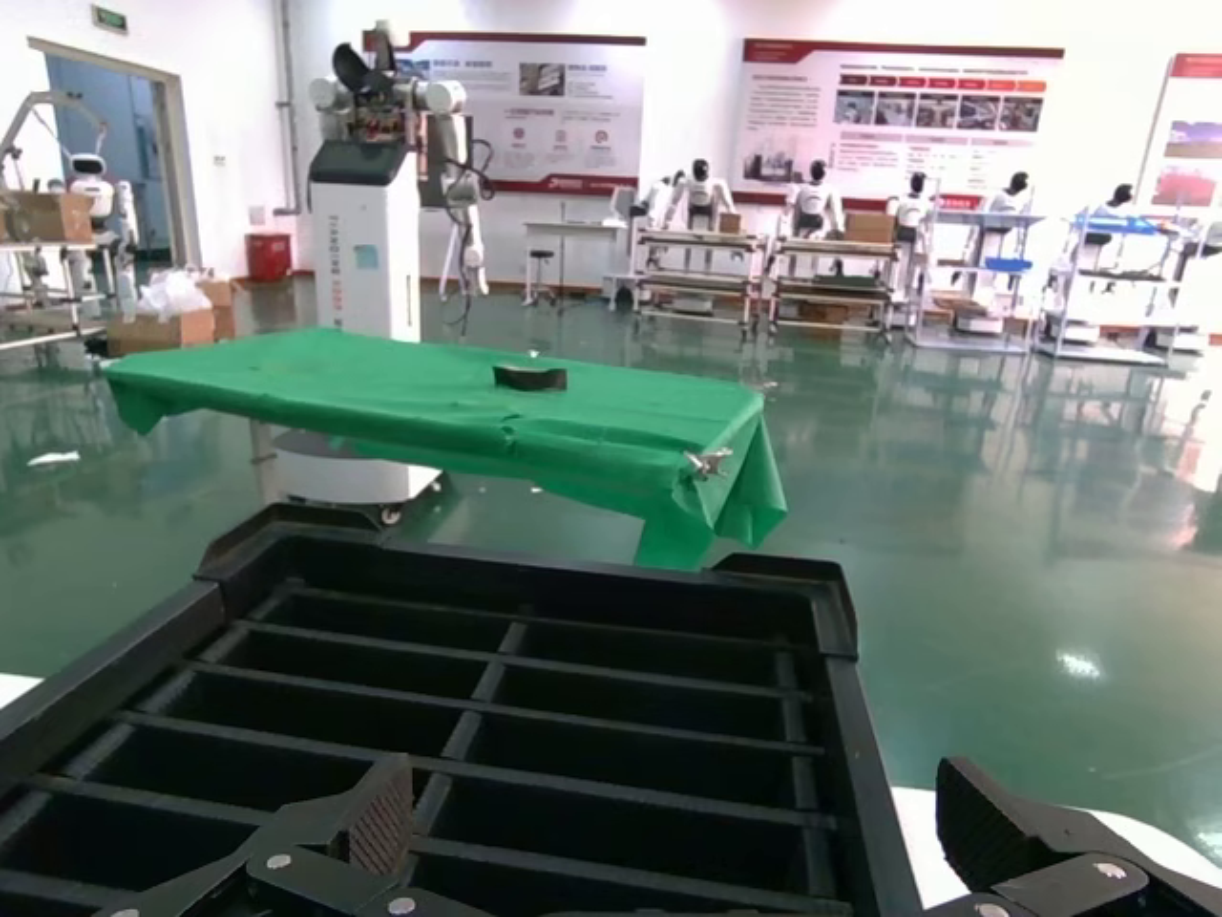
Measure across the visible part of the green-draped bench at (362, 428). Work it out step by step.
True size ≈ 128.4 cm
Endpoints: (114, 395), (782, 486)
Size in the image = √((782 - 114)² + (486 - 395)²) = 674 px
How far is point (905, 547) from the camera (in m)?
2.615
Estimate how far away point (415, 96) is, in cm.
234.2
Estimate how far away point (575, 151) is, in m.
6.859
